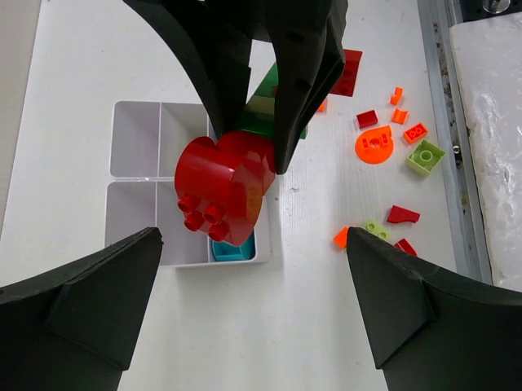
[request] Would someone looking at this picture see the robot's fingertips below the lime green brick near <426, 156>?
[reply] yes
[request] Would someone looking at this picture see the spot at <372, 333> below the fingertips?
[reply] yes
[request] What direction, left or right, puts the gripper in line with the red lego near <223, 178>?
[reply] left
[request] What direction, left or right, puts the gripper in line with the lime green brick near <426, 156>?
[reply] right
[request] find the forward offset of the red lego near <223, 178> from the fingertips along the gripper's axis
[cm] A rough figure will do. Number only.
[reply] 2
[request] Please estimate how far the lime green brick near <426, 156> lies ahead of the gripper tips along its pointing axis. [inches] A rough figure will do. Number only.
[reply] 8
